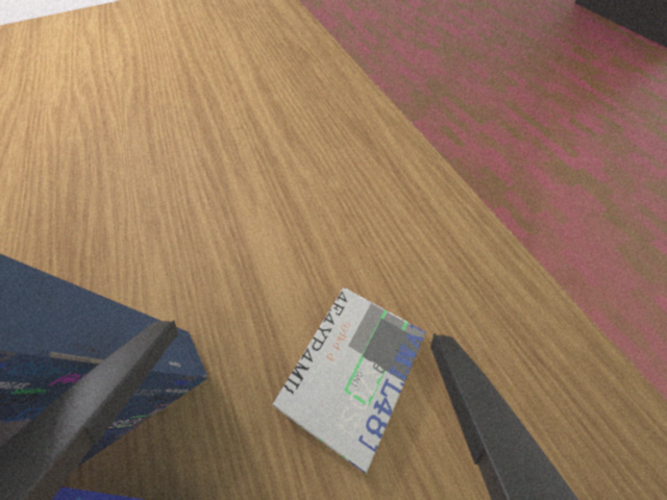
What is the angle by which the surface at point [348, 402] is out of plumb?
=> ~90°
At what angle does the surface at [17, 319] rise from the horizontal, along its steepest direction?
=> ~90°
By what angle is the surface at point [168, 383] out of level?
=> ~90°
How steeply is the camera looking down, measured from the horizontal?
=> ~62°
